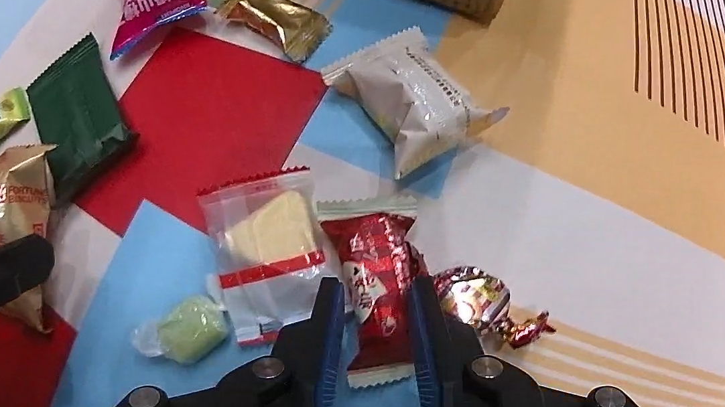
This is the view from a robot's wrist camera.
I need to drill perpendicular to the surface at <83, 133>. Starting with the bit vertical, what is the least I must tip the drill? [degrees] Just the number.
2

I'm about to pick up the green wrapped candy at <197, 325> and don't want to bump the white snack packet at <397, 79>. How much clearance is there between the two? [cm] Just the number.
7.8

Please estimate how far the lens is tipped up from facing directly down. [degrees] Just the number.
19

